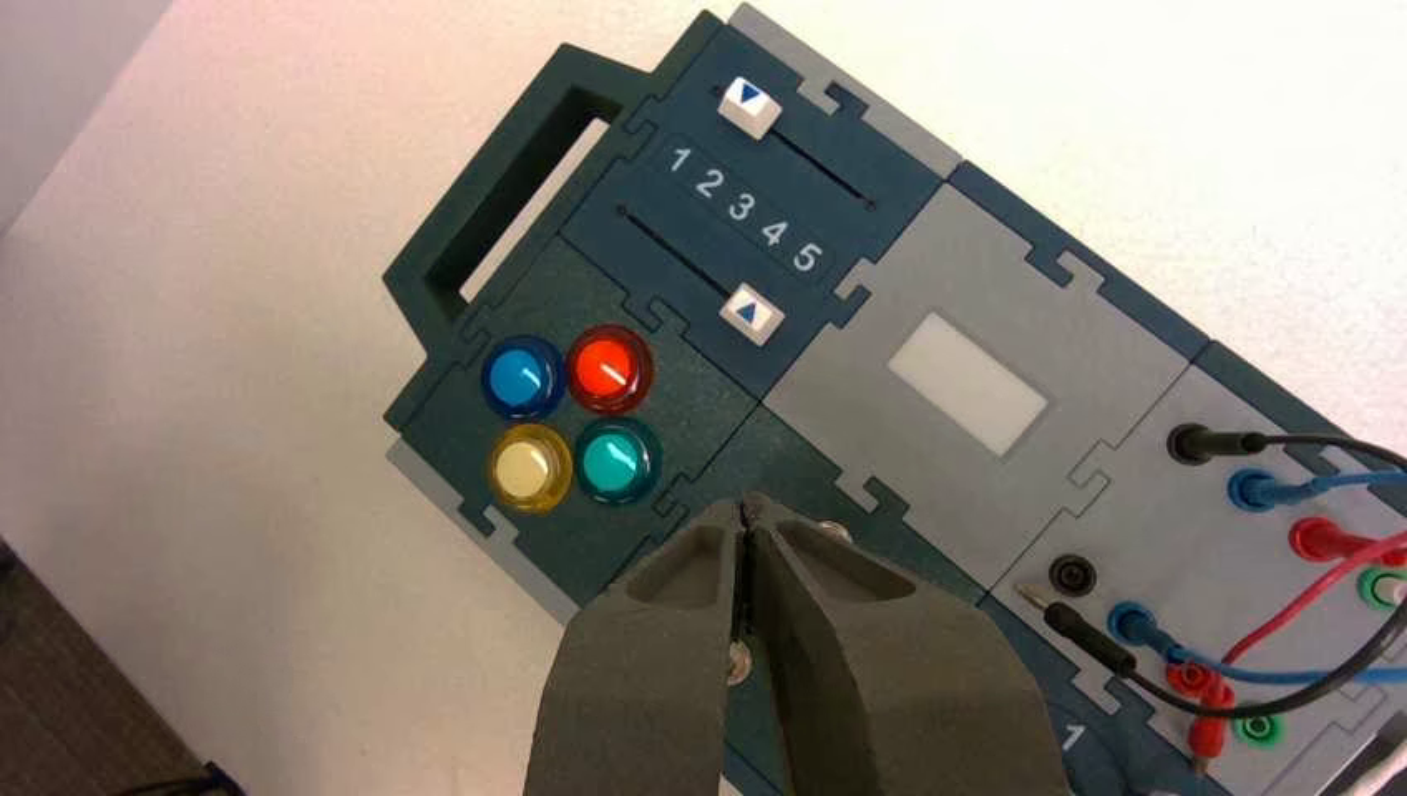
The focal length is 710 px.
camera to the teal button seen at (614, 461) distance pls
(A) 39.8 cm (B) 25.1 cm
B
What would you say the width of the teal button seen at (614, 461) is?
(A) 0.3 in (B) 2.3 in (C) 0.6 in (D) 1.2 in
D
